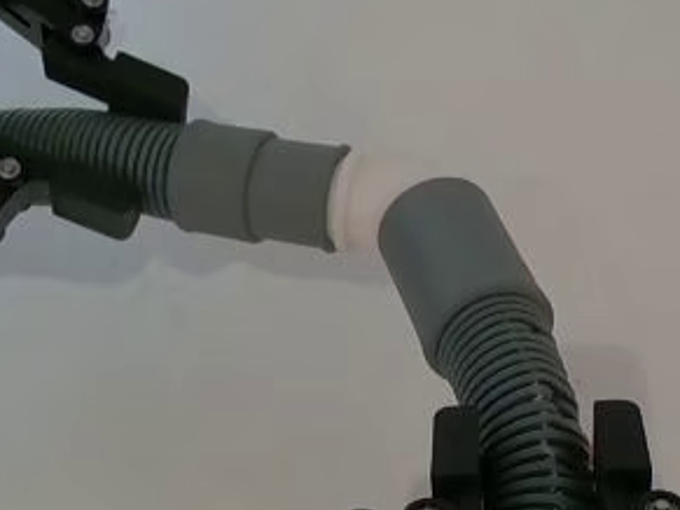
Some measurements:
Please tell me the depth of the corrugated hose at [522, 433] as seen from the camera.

16.5 centimeters

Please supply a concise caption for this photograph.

Two gripped hoses brought end to end

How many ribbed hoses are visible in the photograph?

Two hoses

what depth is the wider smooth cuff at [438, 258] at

18.4 centimeters

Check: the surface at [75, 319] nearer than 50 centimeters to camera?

Yep

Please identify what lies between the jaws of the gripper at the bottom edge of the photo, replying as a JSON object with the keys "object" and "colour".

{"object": "corrugated hose", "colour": "dark green-grey"}

